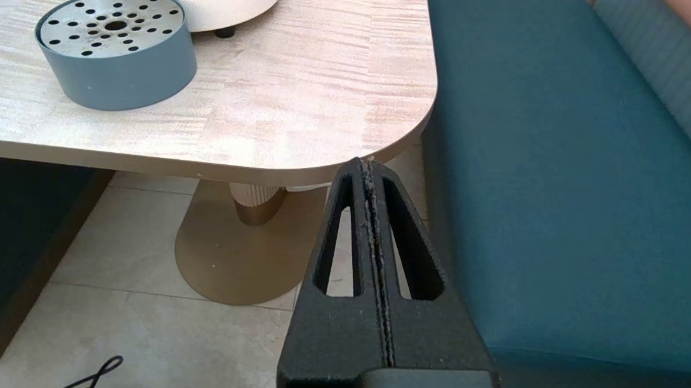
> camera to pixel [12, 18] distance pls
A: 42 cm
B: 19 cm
A
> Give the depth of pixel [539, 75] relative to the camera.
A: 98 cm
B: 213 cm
A
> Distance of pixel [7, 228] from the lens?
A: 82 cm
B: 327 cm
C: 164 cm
A
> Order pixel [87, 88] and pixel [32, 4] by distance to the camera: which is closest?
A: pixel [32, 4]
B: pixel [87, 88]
B
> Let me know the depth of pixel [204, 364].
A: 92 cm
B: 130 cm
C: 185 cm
A
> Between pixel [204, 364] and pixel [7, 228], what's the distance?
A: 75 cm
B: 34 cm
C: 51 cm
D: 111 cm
C
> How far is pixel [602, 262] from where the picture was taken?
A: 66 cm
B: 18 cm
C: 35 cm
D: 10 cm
A
